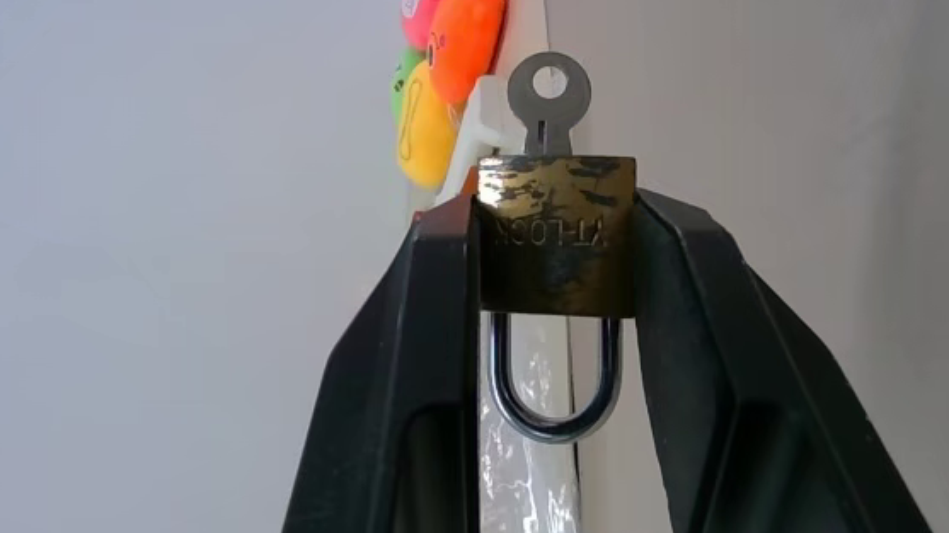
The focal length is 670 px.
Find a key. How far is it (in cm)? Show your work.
Location: (549, 94)
Edge pixels: (508, 103), (590, 103)
Span in pixels = 590 - 508 = 82 px
Physical span ≈ 1.2 cm
Distance from the camera = focal length * physical span / span in pixels = 670 * 1.2 / 82 = 9.8 cm
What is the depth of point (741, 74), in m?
0.20
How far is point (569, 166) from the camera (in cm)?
9.5
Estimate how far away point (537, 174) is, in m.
0.10
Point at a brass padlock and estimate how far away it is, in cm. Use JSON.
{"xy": [557, 232], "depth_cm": 9.4}
